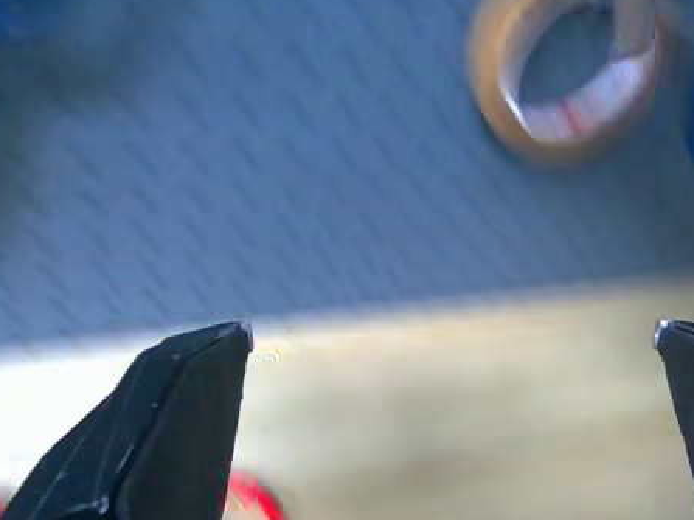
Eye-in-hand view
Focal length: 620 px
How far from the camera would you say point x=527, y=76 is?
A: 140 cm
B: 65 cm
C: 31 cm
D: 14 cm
C

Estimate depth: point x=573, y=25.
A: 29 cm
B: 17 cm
A

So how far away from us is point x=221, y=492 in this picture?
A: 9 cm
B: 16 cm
A

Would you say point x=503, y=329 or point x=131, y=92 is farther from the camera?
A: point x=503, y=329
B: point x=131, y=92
A

